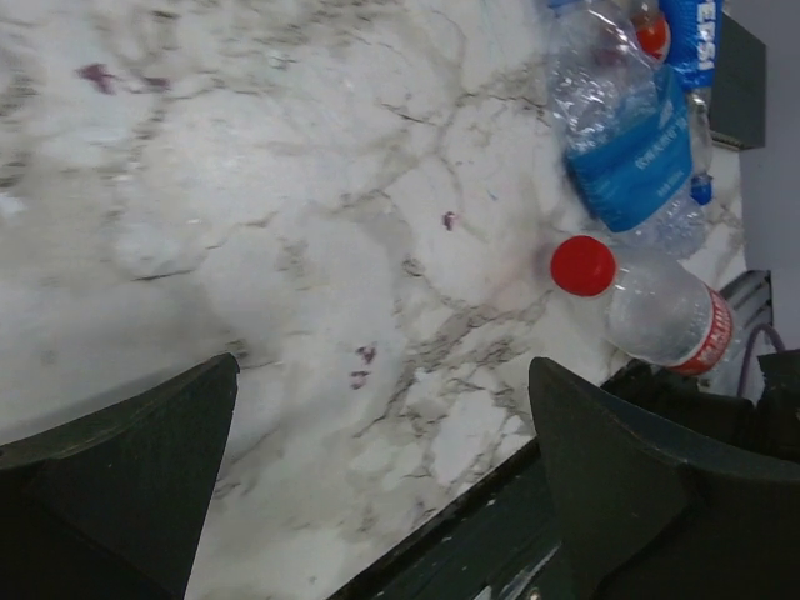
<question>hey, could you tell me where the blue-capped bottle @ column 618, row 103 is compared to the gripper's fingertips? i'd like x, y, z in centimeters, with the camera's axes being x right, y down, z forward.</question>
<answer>(13.4, -14.0, 14.0)</answer>
